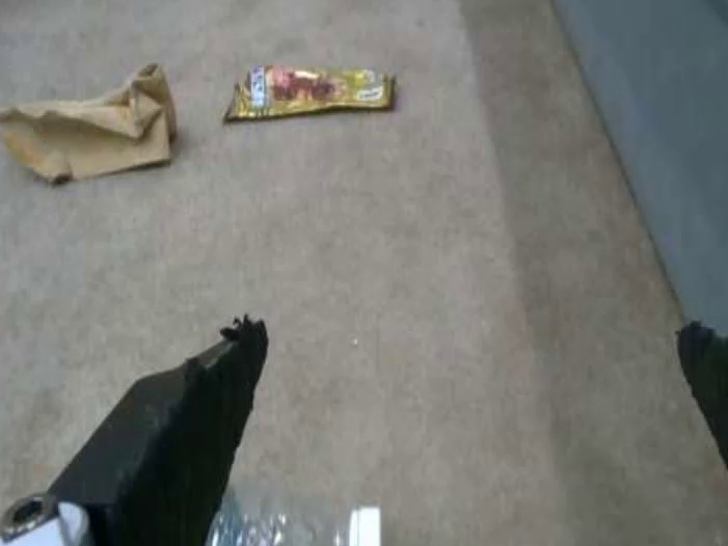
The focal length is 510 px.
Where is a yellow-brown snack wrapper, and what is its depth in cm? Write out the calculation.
Position in the image: (274, 91)
Opposite edges: (233, 95), (393, 82)
Apparent size = √((393 - 233)² + (95 - 82)²) = 161 px
True size ≈ 20.0 cm
Depth = focal length · true size / apparent size = 510 · 20.0 / 161 = 63.4 cm
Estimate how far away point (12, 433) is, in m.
0.391
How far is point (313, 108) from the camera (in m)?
0.601
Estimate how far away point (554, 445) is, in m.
0.355
